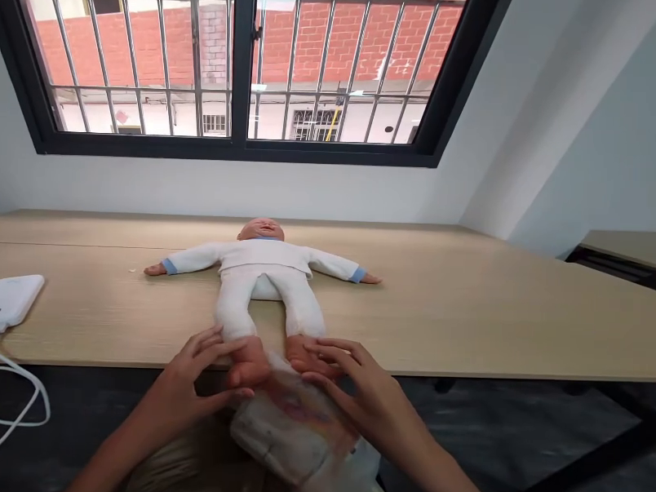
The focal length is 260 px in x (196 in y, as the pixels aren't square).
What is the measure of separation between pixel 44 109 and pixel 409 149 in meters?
1.282

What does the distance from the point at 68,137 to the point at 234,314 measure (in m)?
0.995

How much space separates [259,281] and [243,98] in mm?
804

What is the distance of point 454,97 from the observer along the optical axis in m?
0.970

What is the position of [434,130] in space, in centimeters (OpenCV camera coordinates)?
(34.0, -52.8, 102.4)

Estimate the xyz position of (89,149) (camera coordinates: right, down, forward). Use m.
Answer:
(-0.803, -0.443, 0.671)

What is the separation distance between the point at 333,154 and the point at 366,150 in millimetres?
122

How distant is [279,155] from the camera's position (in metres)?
0.912

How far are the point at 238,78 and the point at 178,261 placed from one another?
2.528ft

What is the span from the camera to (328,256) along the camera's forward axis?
1.940 feet

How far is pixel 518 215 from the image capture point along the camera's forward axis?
110.6 centimetres

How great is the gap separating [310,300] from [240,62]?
36.30 inches

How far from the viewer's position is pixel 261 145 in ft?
2.947

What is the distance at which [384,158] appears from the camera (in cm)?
105.3

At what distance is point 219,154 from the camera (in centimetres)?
79.0

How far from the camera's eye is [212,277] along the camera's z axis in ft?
1.695

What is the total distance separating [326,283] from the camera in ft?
1.860

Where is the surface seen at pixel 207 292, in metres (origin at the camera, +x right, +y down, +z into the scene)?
(-0.232, 0.123, 0.465)
